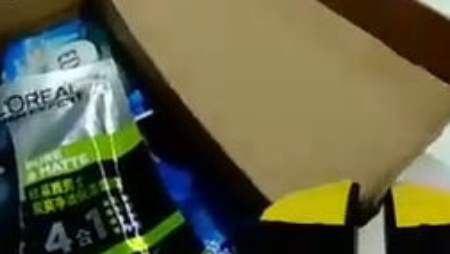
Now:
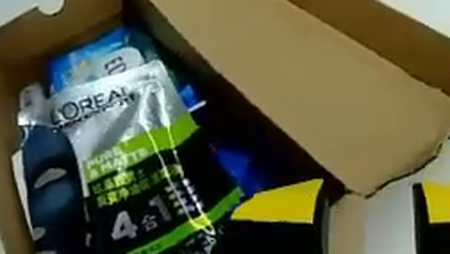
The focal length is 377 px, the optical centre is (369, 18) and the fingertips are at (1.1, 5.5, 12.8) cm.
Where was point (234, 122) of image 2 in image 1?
[179, 137]
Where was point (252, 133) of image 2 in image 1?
[195, 151]
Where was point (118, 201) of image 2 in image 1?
[54, 210]
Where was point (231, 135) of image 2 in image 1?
[174, 151]
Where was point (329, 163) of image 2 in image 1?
[269, 189]
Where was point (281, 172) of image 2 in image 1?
[221, 198]
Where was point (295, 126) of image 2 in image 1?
[243, 150]
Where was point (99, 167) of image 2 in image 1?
[38, 170]
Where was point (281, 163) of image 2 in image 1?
[221, 189]
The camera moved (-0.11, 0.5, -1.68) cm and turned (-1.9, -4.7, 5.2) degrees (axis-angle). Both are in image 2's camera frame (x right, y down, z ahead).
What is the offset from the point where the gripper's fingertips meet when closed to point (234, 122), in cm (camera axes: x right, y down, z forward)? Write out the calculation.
Same point in image 1: (179, 137)
Lens distortion: too large to triangulate
Estimated depth ≈ 19.2 cm
Right of the camera ≈ -7.4 cm
Down from the camera ≈ 5.7 cm
From the fingertips = (right, down, depth) − fingertips = (-7.4, 5.7, 19.2) − (1.1, 5.5, 12.8) = (-8.5, 0.2, 6.4) cm
If I closed now, would that point be between the fingertips? no
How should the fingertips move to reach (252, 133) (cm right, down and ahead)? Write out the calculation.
Same point in image 1: (195, 151)
Lens distortion: too large to triangulate
Estimated depth ≈ 18.2 cm
Right of the camera ≈ -6.0 cm
Down from the camera ≈ 5.9 cm
From the fingertips = (right, down, depth) − fingertips = (-6.0, 5.9, 18.2) − (1.1, 5.5, 12.8) = (-7.1, 0.4, 5.4) cm
If I closed now, would that point be between the fingertips? no
